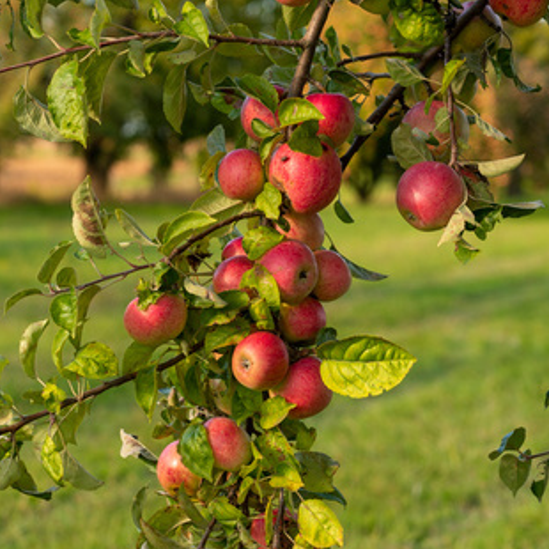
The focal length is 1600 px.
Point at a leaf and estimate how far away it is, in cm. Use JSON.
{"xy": [363, 365], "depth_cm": 142.5}
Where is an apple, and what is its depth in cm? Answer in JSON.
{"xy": [305, 177], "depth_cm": 145.8}
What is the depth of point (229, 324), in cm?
148.1
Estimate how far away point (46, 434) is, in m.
1.486
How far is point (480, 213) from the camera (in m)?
1.546
